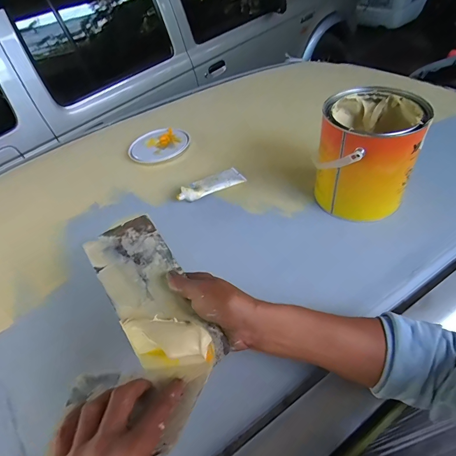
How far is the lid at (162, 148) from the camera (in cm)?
76.6
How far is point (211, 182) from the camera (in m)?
0.62
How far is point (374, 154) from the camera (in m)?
0.46
